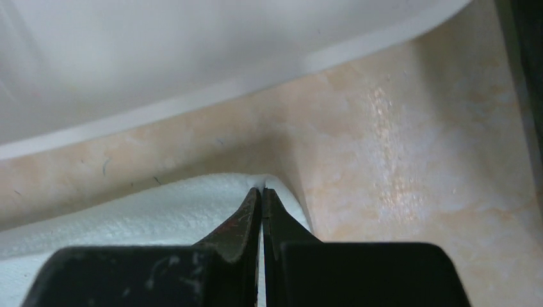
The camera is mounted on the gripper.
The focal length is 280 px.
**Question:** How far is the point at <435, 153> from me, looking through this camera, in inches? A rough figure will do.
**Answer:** 8

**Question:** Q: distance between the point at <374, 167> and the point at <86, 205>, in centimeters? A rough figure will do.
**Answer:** 25

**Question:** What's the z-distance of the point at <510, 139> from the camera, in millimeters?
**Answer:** 185

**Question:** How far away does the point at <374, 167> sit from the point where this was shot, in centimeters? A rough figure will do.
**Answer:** 20

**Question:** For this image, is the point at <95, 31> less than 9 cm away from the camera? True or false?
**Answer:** false

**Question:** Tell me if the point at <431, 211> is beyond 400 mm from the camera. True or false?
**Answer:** false

